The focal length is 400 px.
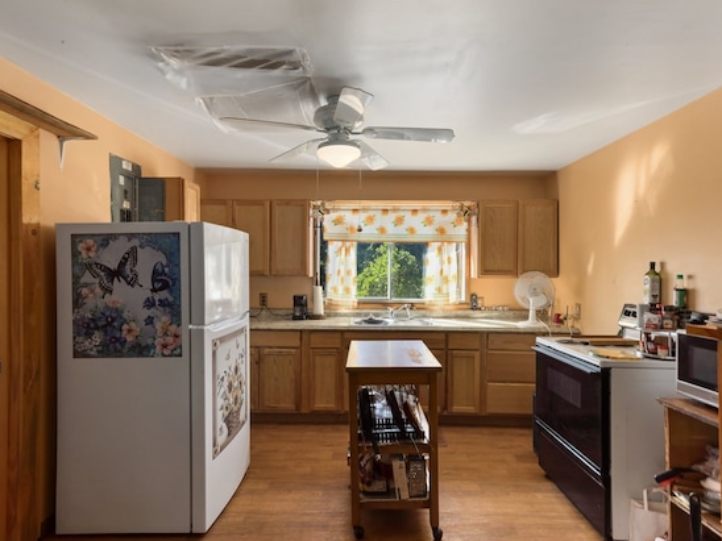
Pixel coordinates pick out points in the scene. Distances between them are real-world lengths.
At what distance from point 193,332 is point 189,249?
0.42 meters

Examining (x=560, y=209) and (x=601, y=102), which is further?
(x=560, y=209)

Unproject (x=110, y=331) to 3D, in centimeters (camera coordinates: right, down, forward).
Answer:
(-126, 30, 199)

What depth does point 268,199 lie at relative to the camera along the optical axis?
3.91 metres

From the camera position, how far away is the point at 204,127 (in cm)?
264

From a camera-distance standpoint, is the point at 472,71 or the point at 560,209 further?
the point at 560,209

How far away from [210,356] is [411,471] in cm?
120

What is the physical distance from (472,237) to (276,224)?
6.35ft

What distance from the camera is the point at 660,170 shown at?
246cm

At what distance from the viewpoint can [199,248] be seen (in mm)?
1978

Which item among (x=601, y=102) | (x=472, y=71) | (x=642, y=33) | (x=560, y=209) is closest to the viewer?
(x=642, y=33)

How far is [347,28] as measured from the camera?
1.51m

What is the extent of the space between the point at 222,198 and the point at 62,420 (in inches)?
99.3

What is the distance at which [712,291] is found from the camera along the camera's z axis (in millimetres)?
2079

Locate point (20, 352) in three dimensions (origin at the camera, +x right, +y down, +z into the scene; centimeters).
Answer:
(-160, 38, 185)

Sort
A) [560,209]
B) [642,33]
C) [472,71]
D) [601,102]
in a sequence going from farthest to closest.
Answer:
[560,209] → [601,102] → [472,71] → [642,33]

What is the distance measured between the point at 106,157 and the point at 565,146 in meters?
3.23

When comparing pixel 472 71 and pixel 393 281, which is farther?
pixel 393 281

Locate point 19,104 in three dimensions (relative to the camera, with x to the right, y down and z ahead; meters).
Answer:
(-1.48, -0.72, 1.70)

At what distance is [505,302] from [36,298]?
12.1ft

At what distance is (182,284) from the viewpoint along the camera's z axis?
1.98 m

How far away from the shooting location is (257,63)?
69.2 inches

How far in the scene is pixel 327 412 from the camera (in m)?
3.52
